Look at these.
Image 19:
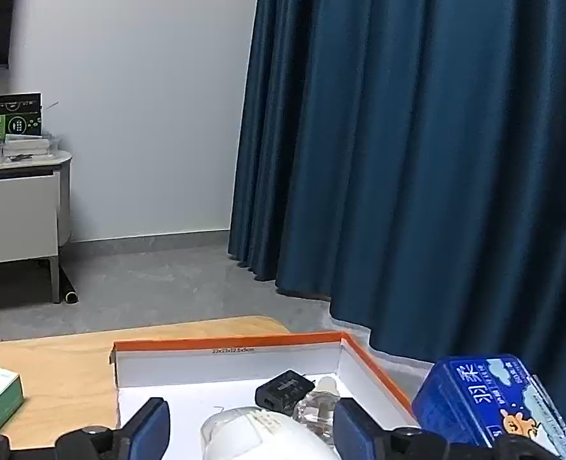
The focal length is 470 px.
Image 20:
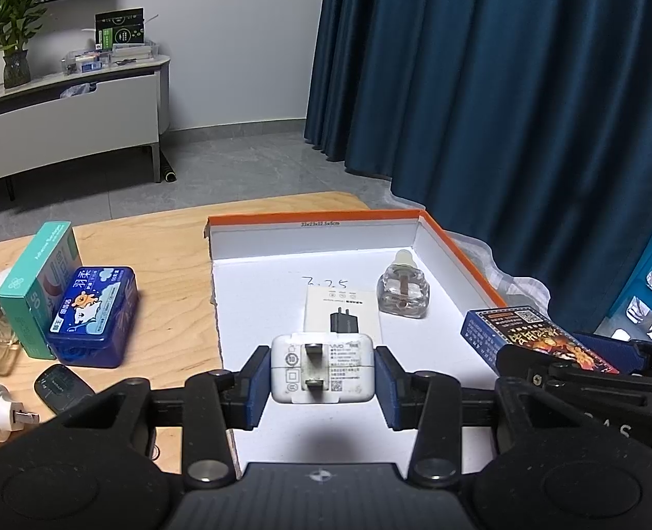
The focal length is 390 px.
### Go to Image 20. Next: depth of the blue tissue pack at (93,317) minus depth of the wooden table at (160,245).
-13cm

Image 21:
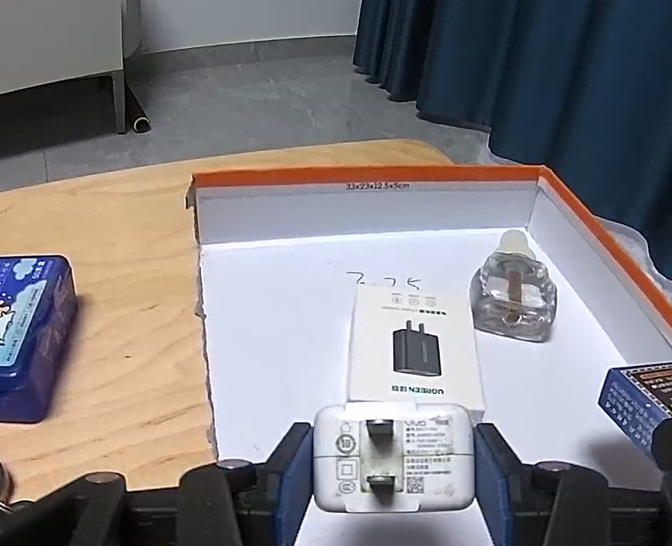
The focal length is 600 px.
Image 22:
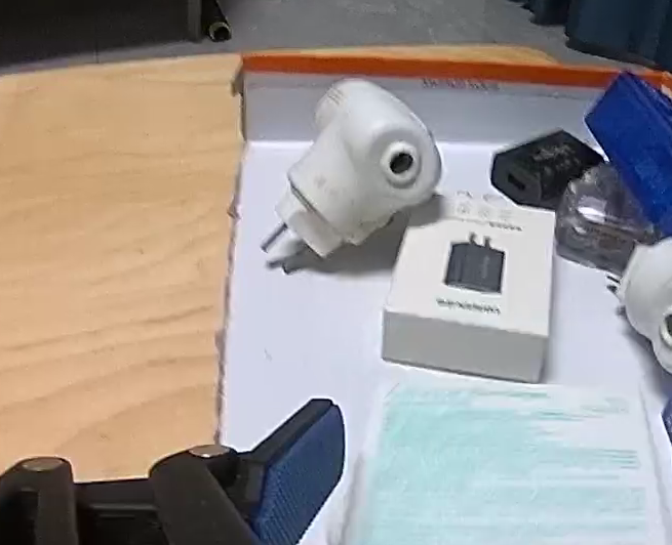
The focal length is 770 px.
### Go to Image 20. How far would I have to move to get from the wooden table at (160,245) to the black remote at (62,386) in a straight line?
20cm

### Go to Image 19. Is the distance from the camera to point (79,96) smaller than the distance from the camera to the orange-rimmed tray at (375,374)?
no

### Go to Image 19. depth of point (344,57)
140cm

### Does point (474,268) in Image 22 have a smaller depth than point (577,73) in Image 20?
yes

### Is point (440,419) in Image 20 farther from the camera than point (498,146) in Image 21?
no

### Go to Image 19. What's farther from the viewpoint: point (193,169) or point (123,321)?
point (193,169)

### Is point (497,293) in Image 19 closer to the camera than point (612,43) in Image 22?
yes

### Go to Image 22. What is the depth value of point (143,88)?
43cm

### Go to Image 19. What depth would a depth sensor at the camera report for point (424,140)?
114cm

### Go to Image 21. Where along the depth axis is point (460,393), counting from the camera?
24cm

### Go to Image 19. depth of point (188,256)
187cm

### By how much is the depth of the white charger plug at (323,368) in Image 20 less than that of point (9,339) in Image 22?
14cm

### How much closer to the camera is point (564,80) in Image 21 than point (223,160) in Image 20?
37cm

